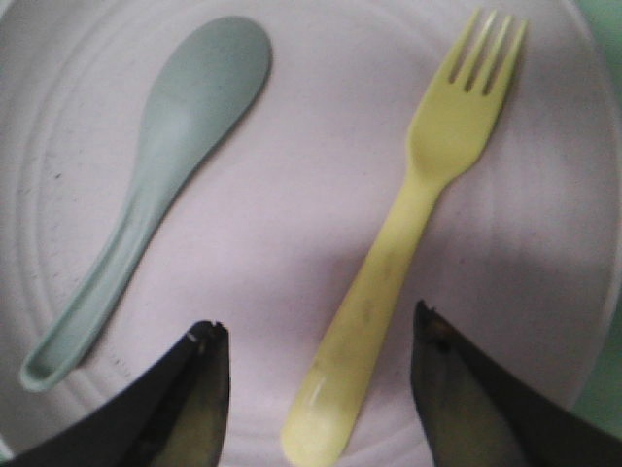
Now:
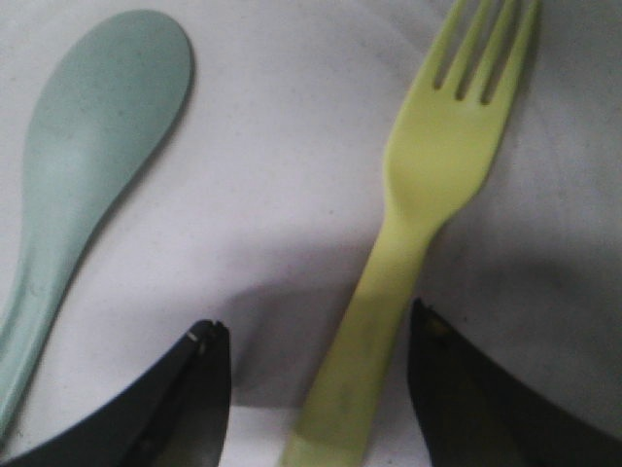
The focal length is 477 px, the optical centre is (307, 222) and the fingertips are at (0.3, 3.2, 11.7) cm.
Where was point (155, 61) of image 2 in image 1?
[245, 53]
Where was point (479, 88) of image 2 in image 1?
[481, 83]
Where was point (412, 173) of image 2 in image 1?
[428, 142]
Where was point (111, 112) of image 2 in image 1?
[213, 86]
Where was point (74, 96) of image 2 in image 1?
[188, 71]
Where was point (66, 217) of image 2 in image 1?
[169, 163]
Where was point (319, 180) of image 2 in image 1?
[357, 148]
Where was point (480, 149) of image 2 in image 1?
[480, 127]
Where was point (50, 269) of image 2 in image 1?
[150, 204]
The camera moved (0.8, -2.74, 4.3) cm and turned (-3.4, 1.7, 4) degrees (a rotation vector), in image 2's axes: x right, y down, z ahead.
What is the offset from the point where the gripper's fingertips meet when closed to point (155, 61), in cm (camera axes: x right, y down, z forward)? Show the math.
In image 1: (245, 53)
Lens distortion: small
With the camera's turn undone = (245, 53) rotated by (3.4, -1.7, -4) degrees = (216, 25)
Disparity in x = 216 − 155 = 61 px
Pixels from centre = 216 − 307 = -91 px
Depth = (focal length × move right − pixels from centre × move ahead) ÷ disparity = (477 × 0.8 − (-91) × 4.3) ÷ 61 = (381.6 − (-391.3)) ÷ 61 = 772.9 ÷ 61 = 12.7 cm
Right of the camera = (x − centre x) × depth ÷ focal length = (155 − 307) × 12.7 ÷ 477 = -4.0 cm
Down from the camera = (y − centre y) × depth ÷ focal length = (61 − 222) × 12.7 ÷ 477 = -4.3 cm
From the fingertips = (right, down, depth) − fingertips = (-4.0, -4.3, 12.7) − (0.3, 3.2, 11.7) = (-4.3, -7.5, 1.0) cm
Between the fingers? no
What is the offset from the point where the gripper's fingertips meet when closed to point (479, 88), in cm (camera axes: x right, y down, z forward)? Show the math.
In image 1: (481, 83)
Lens distortion: small
With the camera's turn undone = (481, 83) rotated by (3.4, -1.7, -4) degrees = (457, 42)
Disparity in y = 42 − 88 = -46 px
Pixels from centre = 42 − 222 = -180 px
Depth = (focal length × move down − pixels from centre × move ahead) ÷ disparity = (477 × (-2.74) − (-180) × 4.3) ÷ (-46) = (-1306.98 − (-774)) ÷ (-46) = -532.98 ÷ (-46) = 11.6 cm
Right of the camera = (x − centre x) × depth ÷ focal length = (479 − 307) × 11.6 ÷ 477 = 4.2 cm
Down from the camera = (y − centre y) × depth ÷ focal length = (88 − 222) × 11.6 ÷ 477 = -3.3 cm
From the fingertips = (right, down, depth) − fingertips = (4.2, -3.3, 11.6) − (0.3, 3.2, 11.7) = (3.9, -6.5, -0.1) cm
Between the fingers? no
